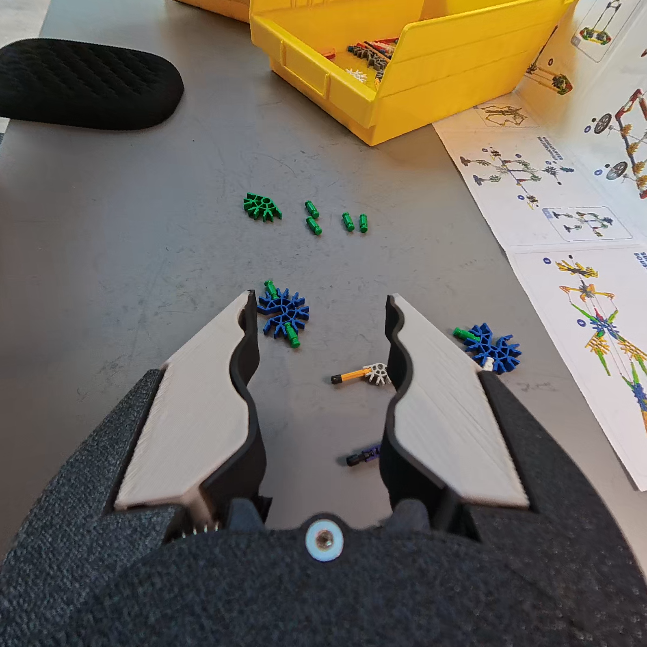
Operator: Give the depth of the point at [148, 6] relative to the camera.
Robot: 47.1 cm
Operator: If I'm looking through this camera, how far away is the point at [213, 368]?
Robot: 9.3 cm
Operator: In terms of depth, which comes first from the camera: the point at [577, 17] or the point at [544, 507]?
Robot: The point at [544, 507]
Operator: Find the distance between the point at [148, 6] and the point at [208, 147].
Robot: 34.2 cm
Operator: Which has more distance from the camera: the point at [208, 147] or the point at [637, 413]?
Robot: The point at [208, 147]
